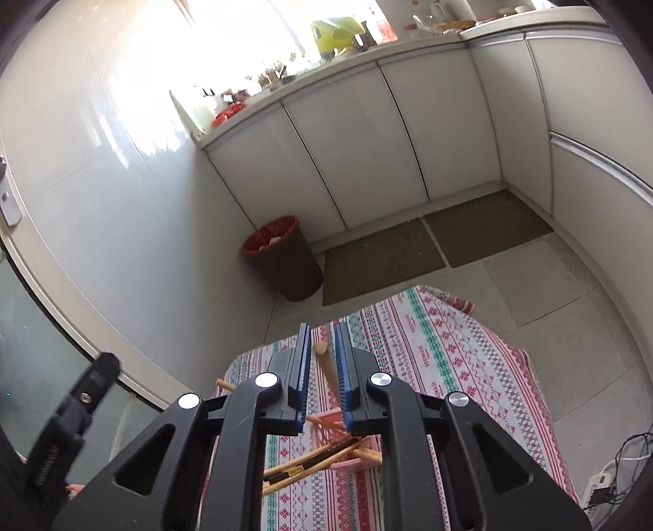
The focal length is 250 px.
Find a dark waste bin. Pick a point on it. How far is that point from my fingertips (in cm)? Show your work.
Where the fingertips would meet: pixel (324, 339), depth ≈ 12.9 cm
Dark waste bin: pixel (286, 262), depth ≈ 96.6 cm
Forward = object depth - fingertip depth = 96.6 - 12.9 = 83.7 cm
Right of the fingertips ≈ -13.8 cm
Down from the fingertips ≈ -6.5 cm
Straight-line distance = sqrt(forward^2 + right^2 + down^2) = sqrt(83.7^2 + (-13.8)^2 + (-6.5)^2) = 85.1 cm
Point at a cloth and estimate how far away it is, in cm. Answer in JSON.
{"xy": [423, 336], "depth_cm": 40.2}
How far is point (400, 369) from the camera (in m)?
0.377
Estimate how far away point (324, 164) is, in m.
0.974
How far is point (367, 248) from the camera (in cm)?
114.0
